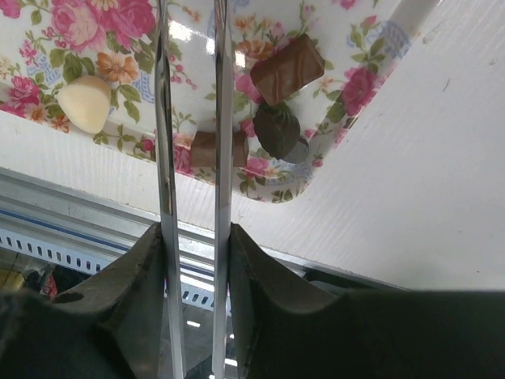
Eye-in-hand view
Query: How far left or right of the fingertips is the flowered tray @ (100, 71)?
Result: Left 60 mm
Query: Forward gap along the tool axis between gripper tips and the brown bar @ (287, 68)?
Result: 78 mm
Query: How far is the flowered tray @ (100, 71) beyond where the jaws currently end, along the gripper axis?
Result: 107 mm
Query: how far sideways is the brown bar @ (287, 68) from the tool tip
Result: Right 45 mm
